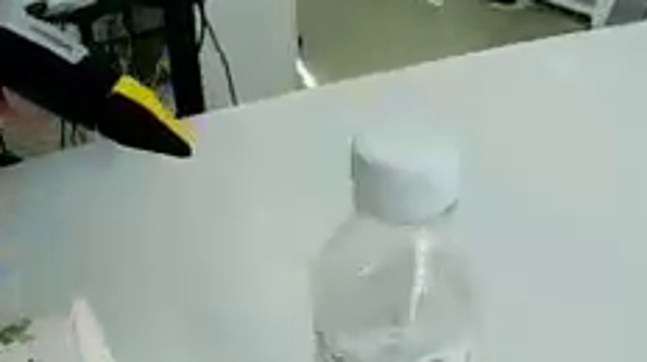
Judged by actual dimensions rather than image size, the smaller of the bottle and the cap at pixel x=405, y=168 is the cap.
The way the bottle must go, vertically in the frame, to land at the cap at pixel x=405, y=168 is up.
